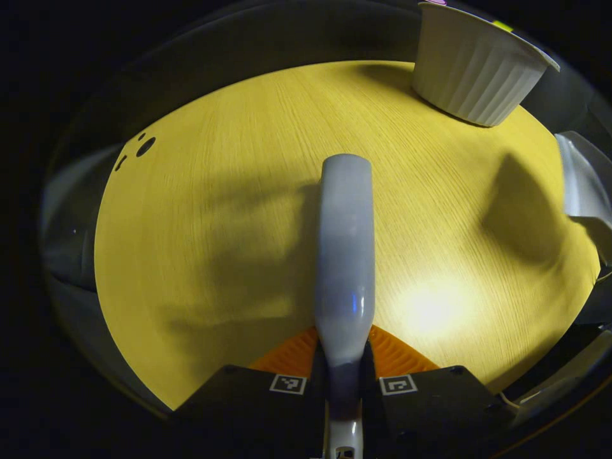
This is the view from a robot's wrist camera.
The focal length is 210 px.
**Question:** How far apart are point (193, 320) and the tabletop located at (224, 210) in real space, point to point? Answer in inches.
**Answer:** Looks like 4.8 in.

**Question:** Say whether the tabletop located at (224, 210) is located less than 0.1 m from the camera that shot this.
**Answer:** No

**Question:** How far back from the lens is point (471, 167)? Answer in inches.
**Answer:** Around 6.4 in.

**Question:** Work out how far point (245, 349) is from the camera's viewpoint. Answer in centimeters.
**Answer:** 14.2 cm.

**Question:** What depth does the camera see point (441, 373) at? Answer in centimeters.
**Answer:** 5.4 cm from the camera.

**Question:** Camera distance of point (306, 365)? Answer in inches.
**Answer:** Point (306, 365) sits about 3.4 in away.

